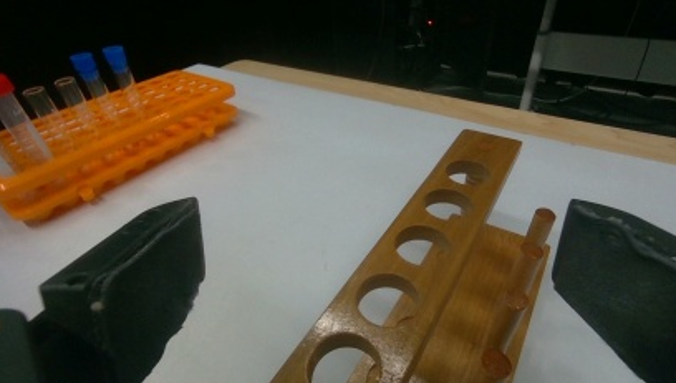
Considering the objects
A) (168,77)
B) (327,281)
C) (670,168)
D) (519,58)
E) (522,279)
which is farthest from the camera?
(519,58)

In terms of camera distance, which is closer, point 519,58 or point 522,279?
point 522,279

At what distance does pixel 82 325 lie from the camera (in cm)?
5.6

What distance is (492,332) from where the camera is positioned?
6.01 inches

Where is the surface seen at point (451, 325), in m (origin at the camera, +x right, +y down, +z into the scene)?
(0.062, 0.073, 0.195)

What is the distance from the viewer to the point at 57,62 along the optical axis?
0.851m

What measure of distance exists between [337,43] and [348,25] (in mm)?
98

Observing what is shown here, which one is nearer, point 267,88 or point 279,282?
point 279,282

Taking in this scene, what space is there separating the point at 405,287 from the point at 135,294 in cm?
9.8

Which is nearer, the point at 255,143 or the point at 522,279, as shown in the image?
the point at 522,279

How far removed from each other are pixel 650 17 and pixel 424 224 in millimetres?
1896

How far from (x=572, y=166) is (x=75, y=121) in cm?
48.8

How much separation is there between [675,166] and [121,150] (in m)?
0.514

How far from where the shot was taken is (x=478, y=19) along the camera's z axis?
62.59 inches

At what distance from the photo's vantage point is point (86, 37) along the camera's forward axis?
35.34 inches

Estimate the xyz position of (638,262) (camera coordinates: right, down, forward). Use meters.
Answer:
(0.056, 0.013, 0.066)

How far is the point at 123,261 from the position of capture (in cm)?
6.2

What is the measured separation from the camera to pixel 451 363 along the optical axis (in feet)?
0.585

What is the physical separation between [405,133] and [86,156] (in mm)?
308

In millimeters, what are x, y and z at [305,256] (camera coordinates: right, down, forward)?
(-23, 47, 263)

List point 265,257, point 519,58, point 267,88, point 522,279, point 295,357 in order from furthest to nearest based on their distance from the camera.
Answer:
point 519,58 > point 267,88 > point 265,257 > point 522,279 > point 295,357

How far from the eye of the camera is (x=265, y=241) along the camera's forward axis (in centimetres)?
27.8

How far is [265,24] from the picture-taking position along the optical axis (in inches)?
62.97
